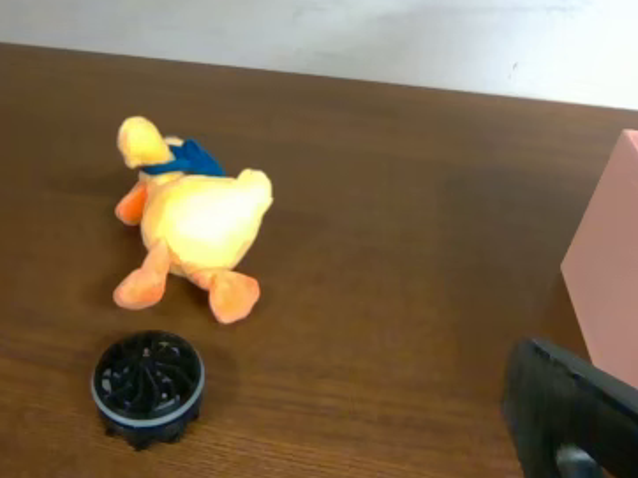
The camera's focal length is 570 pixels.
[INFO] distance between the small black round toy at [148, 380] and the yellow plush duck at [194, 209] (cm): 9.8
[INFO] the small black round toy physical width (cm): 4.9
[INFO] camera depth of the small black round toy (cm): 25.9
